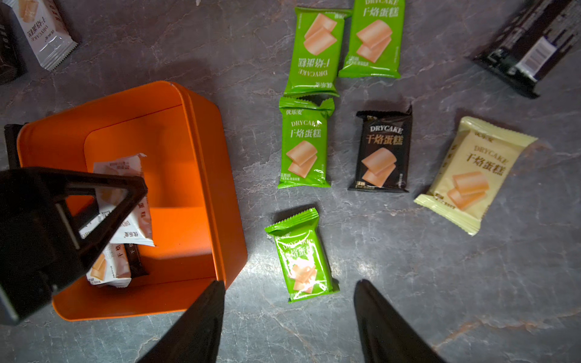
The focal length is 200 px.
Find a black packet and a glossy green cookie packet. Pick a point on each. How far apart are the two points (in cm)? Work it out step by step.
Black packet: at (386, 132), depth ≈ 17.9 cm
Glossy green cookie packet: at (372, 58), depth ≈ 17.9 cm
Difference across the image ≈ 6.2 cm
Depth difference = 17.9 − 17.9 = 0.0 cm
Distance = √(difference across the image² + depth difference²) = √(6.2² + 0.0²) = 6.2 cm
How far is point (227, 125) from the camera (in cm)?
22.2
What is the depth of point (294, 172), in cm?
19.9
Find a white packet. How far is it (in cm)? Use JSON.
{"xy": [134, 232], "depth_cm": 19.1}
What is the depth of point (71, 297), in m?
0.210
